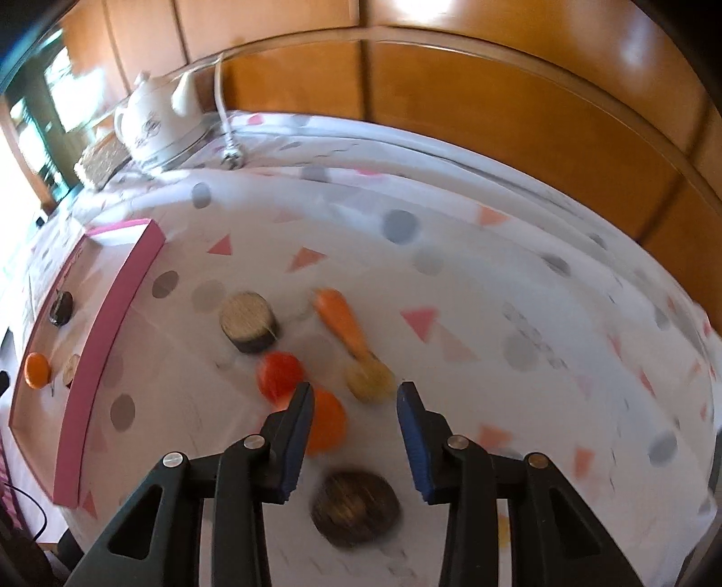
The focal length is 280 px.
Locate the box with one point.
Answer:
(113, 316)

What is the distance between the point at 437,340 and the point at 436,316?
18 millimetres

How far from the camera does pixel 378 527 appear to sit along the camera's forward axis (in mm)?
110

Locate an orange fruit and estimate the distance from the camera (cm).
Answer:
(326, 425), 13.1 cm

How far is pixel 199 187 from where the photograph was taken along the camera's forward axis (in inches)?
10.00

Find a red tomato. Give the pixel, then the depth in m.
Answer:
(280, 375), 0.154 m

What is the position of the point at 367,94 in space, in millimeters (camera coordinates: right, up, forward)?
(15, 278, 267)

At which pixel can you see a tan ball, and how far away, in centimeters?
(370, 382), 15.2 centimeters

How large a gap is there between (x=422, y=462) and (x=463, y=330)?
0.13 metres

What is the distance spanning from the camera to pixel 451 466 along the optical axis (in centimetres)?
6.8

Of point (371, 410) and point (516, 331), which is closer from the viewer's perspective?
point (371, 410)

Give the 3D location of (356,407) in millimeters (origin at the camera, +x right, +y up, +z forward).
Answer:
(0, -56, 164)

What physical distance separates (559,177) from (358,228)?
243 mm

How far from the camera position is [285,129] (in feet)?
1.08

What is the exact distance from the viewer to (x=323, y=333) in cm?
18.9

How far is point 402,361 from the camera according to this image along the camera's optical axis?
17.8cm

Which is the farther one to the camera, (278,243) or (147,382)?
(278,243)

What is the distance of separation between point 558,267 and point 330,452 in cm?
22.4

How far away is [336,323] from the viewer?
7.04 inches

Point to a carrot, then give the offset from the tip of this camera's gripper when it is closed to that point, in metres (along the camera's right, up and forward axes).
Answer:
(341, 323), offset (-0.010, 0.031, 0.048)

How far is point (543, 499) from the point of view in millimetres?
47

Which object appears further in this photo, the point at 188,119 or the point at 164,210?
the point at 188,119
